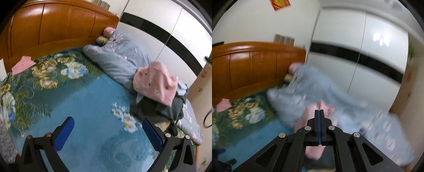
> Estimate the distance between the camera and the dark grey garment at (166,109). Roughly is fine.
Around 13 inches.
> Estimate the distance between the camera and the grey-blue quilt at (113,59). Roughly is fine.
Around 23 inches.
> Estimate the distance between the camera and the blue floral blanket at (86,92). Roughly is fine.
Around 17 inches.
> Estimate the distance between the camera and the pink knitted garment at (155,82). Roughly is fine.
Around 15 inches.
> Estimate the distance between the camera and the spot at pixel (103,116). Roughly is fine.
Around 14 inches.
> Estimate the distance between the camera and the spot at pixel (59,112). Roughly is fine.
Around 12 inches.
> Determine whether the spot at pixel (123,108) is positioned farther from the camera than the spot at pixel (46,59).
No.
> Guess how far the spot at pixel (101,111) is from the lens. Roughly is fine.
Around 15 inches.
